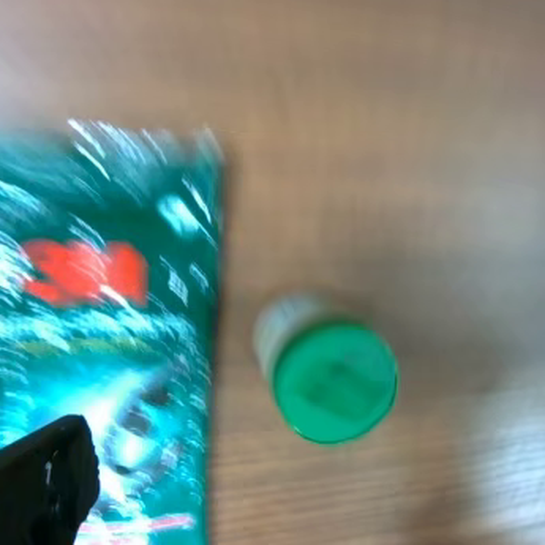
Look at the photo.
Should the camera swing right or left to carry the green packet @ (76, 214) away from the centre of the view?
(A) right
(B) left
(A)
Sweeping a vertical line from the image's left edge toward its right, would it reach the green cap @ (335, 370) before the green packet @ (76, 214)?
(A) no
(B) yes
(A)
